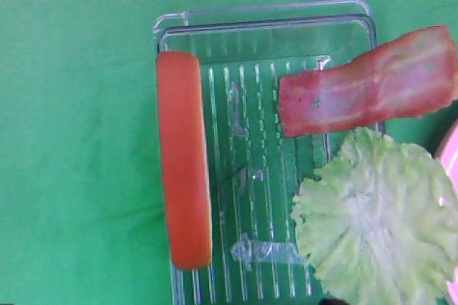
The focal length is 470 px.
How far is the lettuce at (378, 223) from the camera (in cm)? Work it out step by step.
Actual size ≈ 11.2 cm
Edges: (303, 180), (456, 267)
Size in pixels = √((456 − 303)² + (267 − 180)²) = 176 px
Depth = focal length × actual size ÷ size in pixels = 470 × 11.2 ÷ 176 = 29.9 cm
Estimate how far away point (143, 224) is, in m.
0.33
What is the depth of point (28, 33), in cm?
33.1
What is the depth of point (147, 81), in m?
0.33
